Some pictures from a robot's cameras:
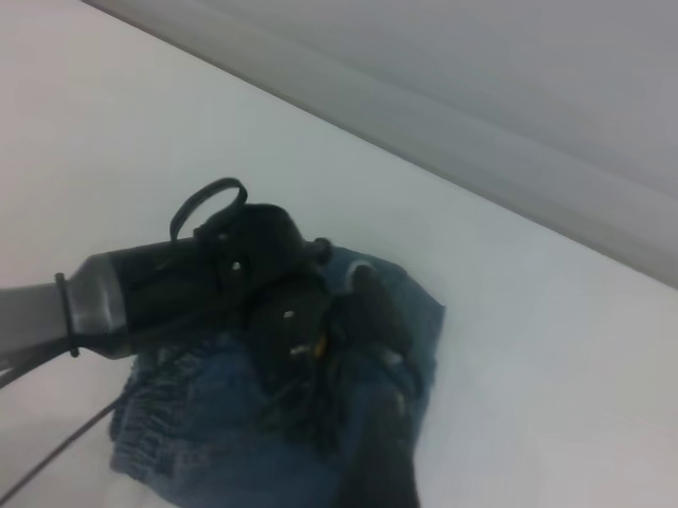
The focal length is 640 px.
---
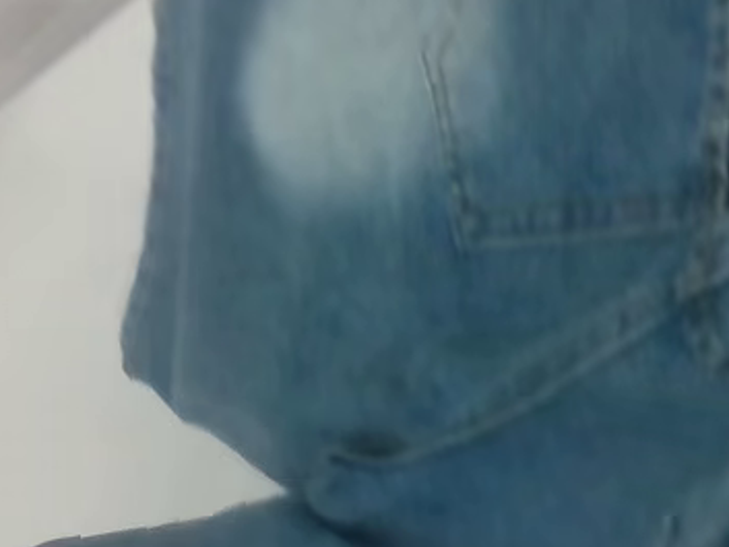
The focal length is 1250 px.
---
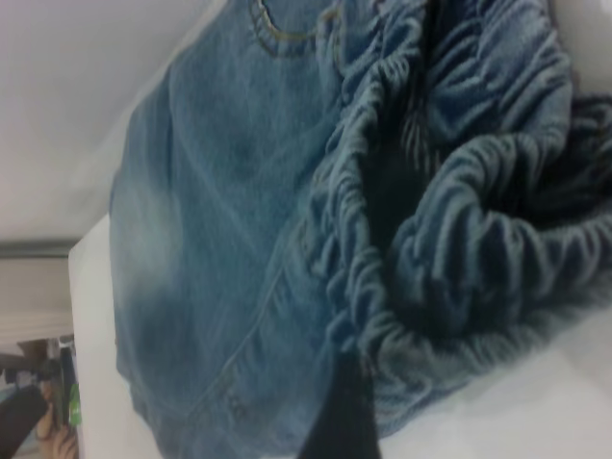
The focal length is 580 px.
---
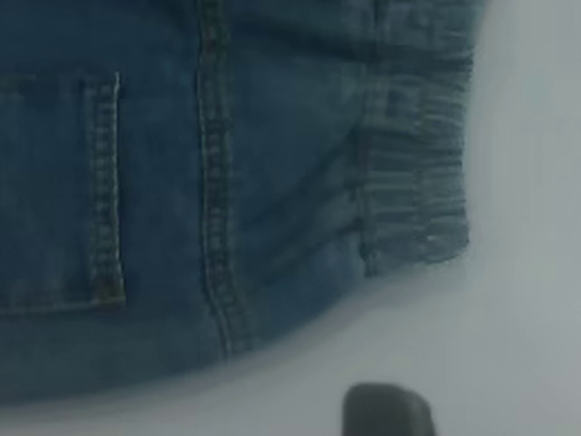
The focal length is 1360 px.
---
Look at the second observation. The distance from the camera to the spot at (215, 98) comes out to 0.584 meters.
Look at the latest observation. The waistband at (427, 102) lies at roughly 0.554 meters from the camera.
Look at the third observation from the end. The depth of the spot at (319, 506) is 0.443 meters.
